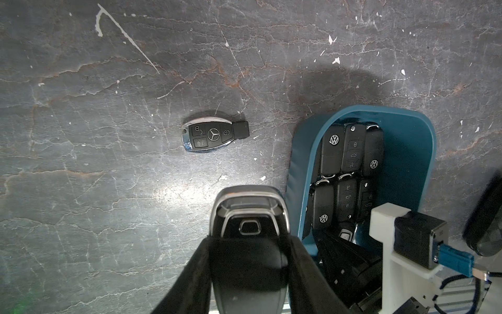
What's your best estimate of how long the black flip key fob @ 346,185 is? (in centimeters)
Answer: 6.6 cm
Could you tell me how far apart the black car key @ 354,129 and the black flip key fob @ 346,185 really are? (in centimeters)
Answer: 7.2 cm
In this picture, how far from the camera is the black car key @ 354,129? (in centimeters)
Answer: 22.7 cm
